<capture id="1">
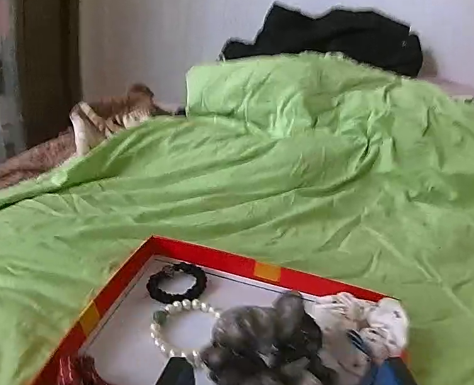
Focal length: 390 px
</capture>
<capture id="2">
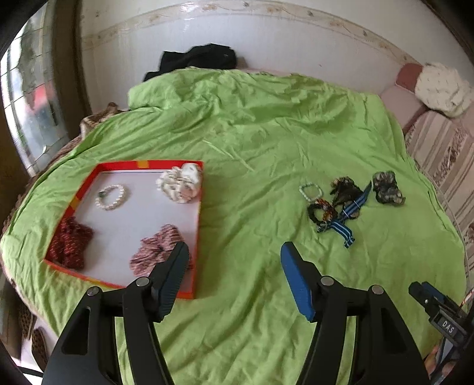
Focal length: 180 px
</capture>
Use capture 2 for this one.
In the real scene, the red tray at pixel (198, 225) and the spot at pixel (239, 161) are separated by 21.3 centimetres, point to point.
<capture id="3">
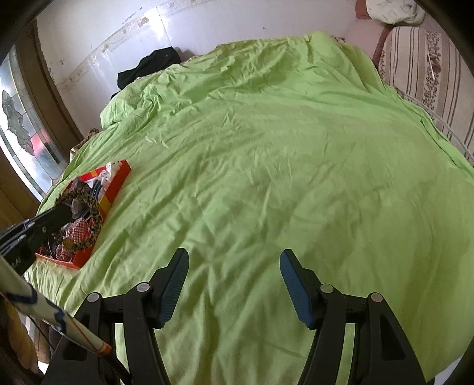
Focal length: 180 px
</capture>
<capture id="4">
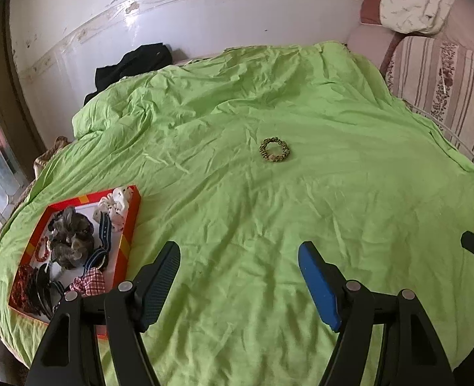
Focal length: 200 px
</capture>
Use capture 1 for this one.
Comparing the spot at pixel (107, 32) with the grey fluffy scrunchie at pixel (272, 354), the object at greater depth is the spot at pixel (107, 32).
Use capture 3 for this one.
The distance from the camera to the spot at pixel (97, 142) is 57.0 centimetres.
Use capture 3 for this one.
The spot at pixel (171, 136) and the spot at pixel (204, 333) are 43.8 centimetres apart.
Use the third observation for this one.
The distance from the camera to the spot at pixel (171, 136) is 42.8 centimetres.
